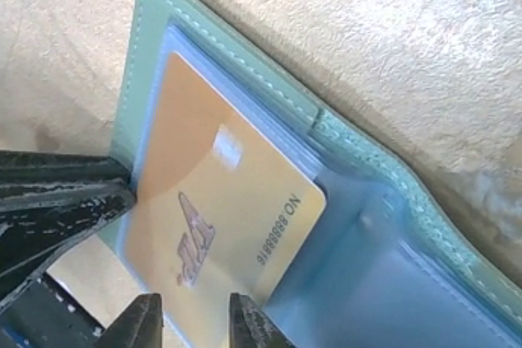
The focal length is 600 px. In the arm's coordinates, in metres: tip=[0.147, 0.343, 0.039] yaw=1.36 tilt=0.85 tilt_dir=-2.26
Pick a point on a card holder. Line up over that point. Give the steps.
Card holder: at (389, 298)
Where the gripper would land: (234, 282)
Error right in the image ~ 0.043 m
Error up in the image ~ 0.015 m, ignoring height (the point only appears below the landing spot because of the viewpoint)
Image right, in the arm's axes = (cos(yaw), sin(yaw)) = (cos(1.36), sin(1.36)) = (0.209, 0.978)
Image up, in the arm's axes = (-sin(yaw), cos(yaw)) = (-0.978, 0.209)
Move = error right * image right + error up * image up = 0.043 * (0.209, 0.978) + 0.015 * (-0.978, 0.209) = (-0.006, 0.045) m
Goal = tip + move = (0.147, 0.343) + (-0.006, 0.045) = (0.141, 0.388) m
Length of the move = sqrt((-0.006)**2 + 0.045**2) = 0.045 m
Lined up to begin with (within 0.02 m)? 0.045 >= 0.02, so no
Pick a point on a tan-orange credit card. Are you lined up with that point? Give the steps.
Tan-orange credit card: at (224, 215)
Where the gripper would land: (234, 282)
Error right in the image ~ -0.003 m
Error up in the image ~ 0.019 m
Image right, in the arm's axes = (cos(yaw), sin(yaw)) = (cos(1.36), sin(1.36)) = (0.209, 0.978)
Image up, in the arm's axes = (-sin(yaw), cos(yaw)) = (-0.978, 0.209)
Move = error right * image right + error up * image up = -0.003 * (0.209, 0.978) + 0.019 * (-0.978, 0.209) = (-0.019, 0.001) m
Goal = tip + move = (0.147, 0.343) + (-0.019, 0.001) = (0.128, 0.344) m
Length of the move = sqrt((-0.019)**2 + 0.001**2) = 0.019 m
Lined up (within 0.02 m)? 0.019 < 0.02, so yes
